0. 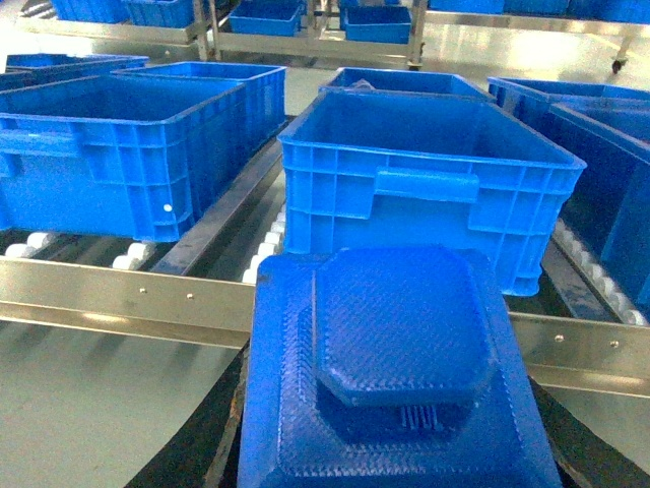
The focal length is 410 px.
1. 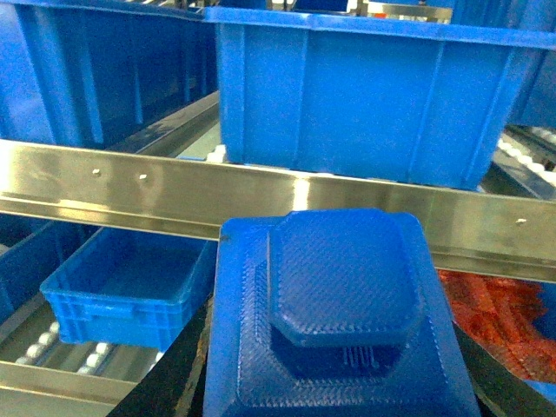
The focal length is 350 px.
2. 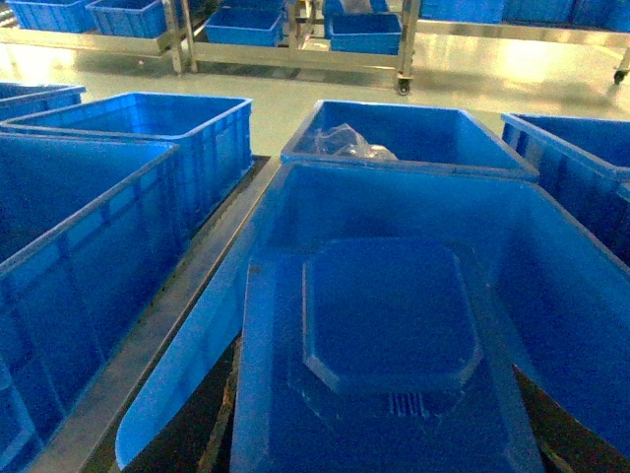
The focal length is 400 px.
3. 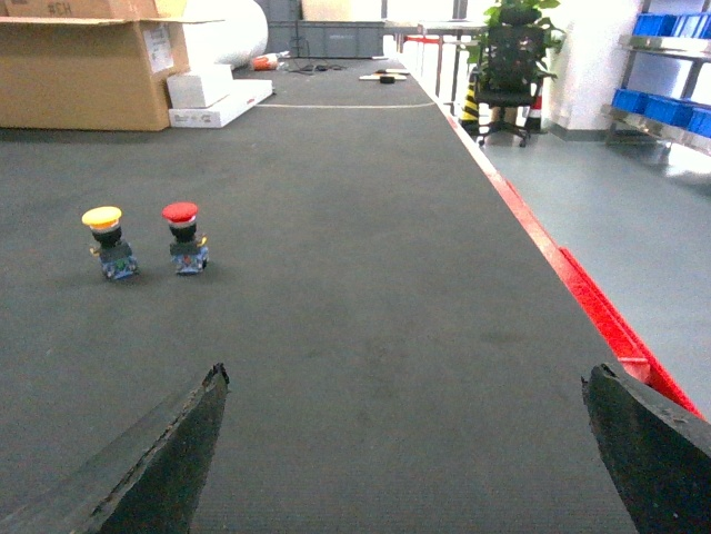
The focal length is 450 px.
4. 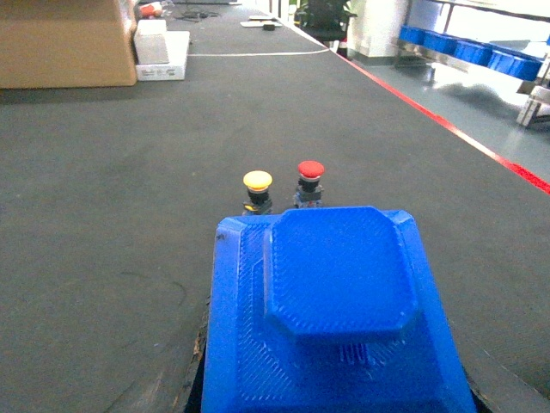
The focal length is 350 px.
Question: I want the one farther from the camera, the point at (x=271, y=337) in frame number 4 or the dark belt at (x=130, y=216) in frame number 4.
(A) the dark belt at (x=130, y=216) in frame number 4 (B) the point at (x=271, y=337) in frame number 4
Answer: (A) the dark belt at (x=130, y=216) in frame number 4

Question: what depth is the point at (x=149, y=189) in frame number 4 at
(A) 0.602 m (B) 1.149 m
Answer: (A) 0.602 m

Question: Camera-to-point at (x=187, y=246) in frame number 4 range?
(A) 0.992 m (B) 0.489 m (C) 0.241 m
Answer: (B) 0.489 m

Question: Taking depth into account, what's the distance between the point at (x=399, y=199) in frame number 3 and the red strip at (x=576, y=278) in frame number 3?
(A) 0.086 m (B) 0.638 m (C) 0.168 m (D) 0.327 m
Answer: (D) 0.327 m

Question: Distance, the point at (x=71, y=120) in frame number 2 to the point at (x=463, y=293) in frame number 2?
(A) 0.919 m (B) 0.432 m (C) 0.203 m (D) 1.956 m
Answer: (A) 0.919 m

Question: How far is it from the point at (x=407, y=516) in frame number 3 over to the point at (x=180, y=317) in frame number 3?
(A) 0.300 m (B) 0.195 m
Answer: (A) 0.300 m

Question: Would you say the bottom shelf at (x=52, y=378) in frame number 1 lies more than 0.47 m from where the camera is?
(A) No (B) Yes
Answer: (B) Yes

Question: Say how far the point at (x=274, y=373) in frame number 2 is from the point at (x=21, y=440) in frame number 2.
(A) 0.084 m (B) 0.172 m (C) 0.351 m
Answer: (C) 0.351 m

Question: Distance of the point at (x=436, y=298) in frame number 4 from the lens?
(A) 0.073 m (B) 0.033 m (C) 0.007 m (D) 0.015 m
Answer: (A) 0.073 m

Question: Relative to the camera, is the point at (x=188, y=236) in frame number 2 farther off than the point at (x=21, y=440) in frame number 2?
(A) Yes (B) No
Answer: (A) Yes

